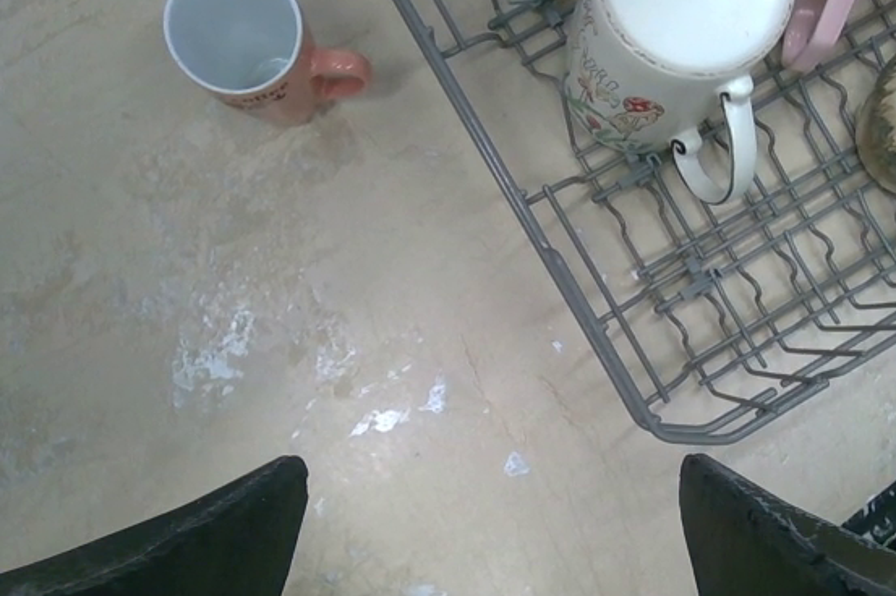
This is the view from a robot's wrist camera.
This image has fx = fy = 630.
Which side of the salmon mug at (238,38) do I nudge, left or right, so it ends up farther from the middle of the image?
Right
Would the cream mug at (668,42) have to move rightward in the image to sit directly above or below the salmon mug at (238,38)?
No
